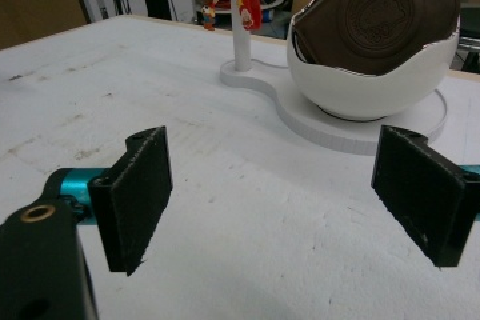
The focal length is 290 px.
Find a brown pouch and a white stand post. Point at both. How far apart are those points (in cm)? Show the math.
Brown pouch: pixel (360, 36), depth ~ 21.8 cm
White stand post: pixel (242, 36), depth ~ 33.1 cm
Offset across the image ~ 10.4 cm
Depth offset = 33.1 - 21.8 = 11.3 cm
Total distance = sqrt(offset across the image**2 + depth offset**2) = sqrt(10.4**2 + 11.3**2) = 15.4 cm
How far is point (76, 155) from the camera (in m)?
0.262
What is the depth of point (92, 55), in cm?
45.9
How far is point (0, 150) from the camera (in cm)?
27.3
